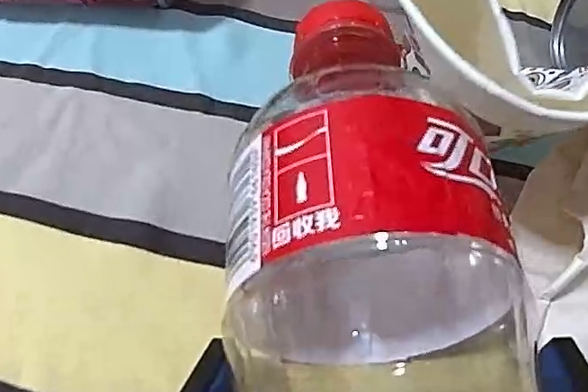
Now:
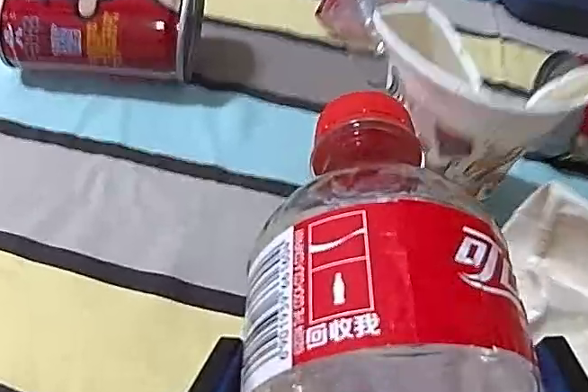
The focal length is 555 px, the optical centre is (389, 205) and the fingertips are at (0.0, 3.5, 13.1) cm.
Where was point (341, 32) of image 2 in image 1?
out of view
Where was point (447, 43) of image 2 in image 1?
out of view
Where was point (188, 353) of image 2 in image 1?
[165, 311]
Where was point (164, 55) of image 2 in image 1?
out of view
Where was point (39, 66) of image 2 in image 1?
out of view
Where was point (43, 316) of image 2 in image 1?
out of view
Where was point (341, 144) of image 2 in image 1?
[315, 51]
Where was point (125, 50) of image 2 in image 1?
out of view
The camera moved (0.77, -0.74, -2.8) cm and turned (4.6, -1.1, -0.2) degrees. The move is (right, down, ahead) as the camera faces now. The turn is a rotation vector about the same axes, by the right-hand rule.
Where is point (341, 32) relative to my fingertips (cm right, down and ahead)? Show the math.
Match in image 1: out of view, so can't triangulate
Depth by eye ≈ 26.6 cm
Right of the camera ≈ -2.4 cm
Down from the camera ≈ -8.6 cm
From the fingertips = (right, down, depth) - fingertips = (-2.4, -8.6, 26.6) - (0.0, 3.5, 13.1) = (-2.4, -12.1, 13.5) cm
Would closing now pinch that exact spot? no
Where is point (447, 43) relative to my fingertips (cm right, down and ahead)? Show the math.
Match in image 1: out of view, so can't triangulate
Depth by eye ≈ 15.7 cm
Right of the camera = (x - centre x) · depth / focal length = (447 - 389) · 15.7 / 555 = 1.6 cm
Down from the camera = (y - centre y) · depth / focal length = (43 - 205) · 15.7 / 555 = -4.6 cm
From the fingertips = (right, down, depth) - fingertips = (1.6, -4.6, 15.7) - (0.0, 3.5, 13.1) = (1.6, -8.1, 2.6) cm
Would closing now pinch that exact spot? no
